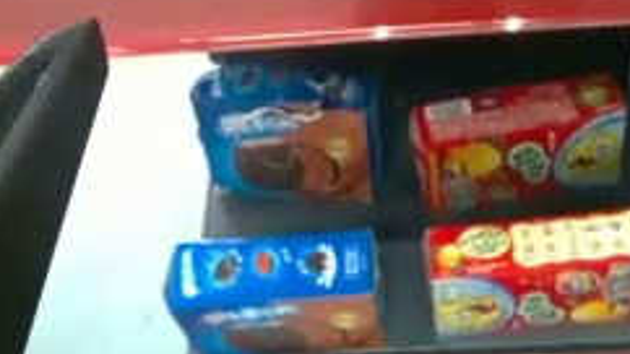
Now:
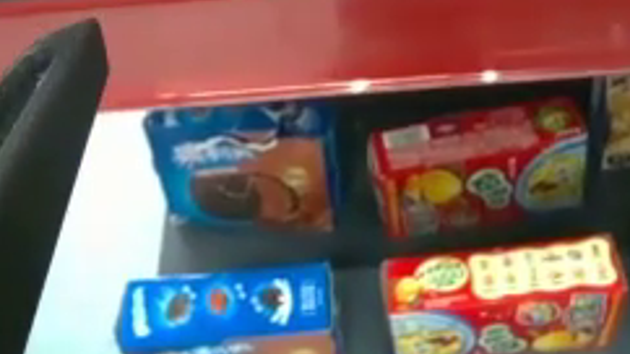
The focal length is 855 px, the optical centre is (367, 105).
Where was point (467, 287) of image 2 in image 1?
[508, 255]
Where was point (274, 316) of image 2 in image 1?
[319, 279]
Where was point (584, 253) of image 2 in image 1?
[623, 224]
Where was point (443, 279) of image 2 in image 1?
[485, 247]
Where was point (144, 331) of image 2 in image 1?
[192, 292]
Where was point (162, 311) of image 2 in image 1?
[211, 272]
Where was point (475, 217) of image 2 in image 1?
[513, 191]
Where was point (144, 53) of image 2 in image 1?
out of view
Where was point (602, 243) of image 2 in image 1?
out of view
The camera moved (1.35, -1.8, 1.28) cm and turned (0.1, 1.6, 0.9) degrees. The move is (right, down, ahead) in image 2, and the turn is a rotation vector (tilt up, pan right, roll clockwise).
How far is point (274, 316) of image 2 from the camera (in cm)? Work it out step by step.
Match in image 1: (319, 279)
Lens distortion: small
Corrected for the turn = (319, 279) rotated by (-0.1, -1.6, -0.9) degrees = (298, 282)
Shift in y = 282 − 316 = -34 px
Pixels from centre = 282 − 105 = 177 px
Depth = (focal length × move down − pixels from centre × move ahead) / shift = (855 × (-1.8) − 177 × 1.28) / (-34) = (-1539 − 226.56) / (-34) = -1765.56 / (-34) = 51.9 cm
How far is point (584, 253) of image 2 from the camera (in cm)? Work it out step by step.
Match in image 1: (623, 224)
Lens distortion: small
Corrected for the turn = (623, 224) rotated by (-0.1, -1.6, -0.9) degrees = (599, 221)
Shift in y = 221 − 253 = -32 px
Pixels from centre = 221 − 105 = 116 px
Depth = (focal length × move down − pixels from centre × move ahead) / shift = (855 × (-1.8) − 116 × 1.28) / (-32) = (-1539 − 148.48) / (-32) = -1687.48 / (-32) = 52.7 cm
